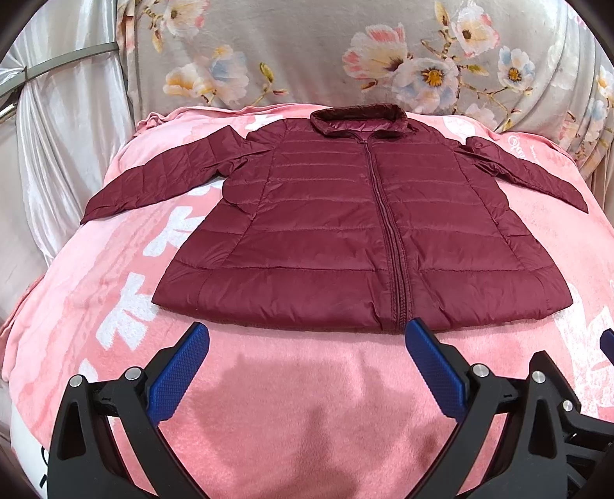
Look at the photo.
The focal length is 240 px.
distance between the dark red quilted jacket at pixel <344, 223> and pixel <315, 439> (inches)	8.6
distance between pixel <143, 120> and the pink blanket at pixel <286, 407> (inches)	33.7
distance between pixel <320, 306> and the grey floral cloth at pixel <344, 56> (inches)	24.4
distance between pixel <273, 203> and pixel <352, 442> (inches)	11.6
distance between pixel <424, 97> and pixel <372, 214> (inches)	21.4
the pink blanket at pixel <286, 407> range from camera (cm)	15.9
